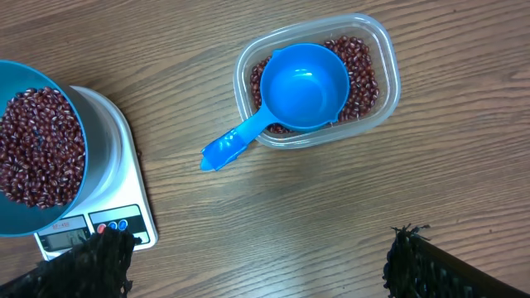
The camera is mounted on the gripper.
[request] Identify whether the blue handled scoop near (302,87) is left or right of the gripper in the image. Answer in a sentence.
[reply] It's right for the blue handled scoop near (302,87).
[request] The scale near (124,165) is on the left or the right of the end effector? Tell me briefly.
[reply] Hmm, left.
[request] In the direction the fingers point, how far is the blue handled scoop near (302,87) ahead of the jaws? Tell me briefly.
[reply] About 238 millimetres, forward only.
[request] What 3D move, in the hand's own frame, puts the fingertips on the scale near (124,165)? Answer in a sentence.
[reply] Go 171 millimetres left, 86 millimetres down and 216 millimetres forward.
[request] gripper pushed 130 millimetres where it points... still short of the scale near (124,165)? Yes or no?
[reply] Yes
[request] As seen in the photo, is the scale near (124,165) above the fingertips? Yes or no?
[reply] Yes.
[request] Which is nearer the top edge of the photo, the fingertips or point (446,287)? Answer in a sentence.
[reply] The fingertips are closer to the top edge than point (446,287).
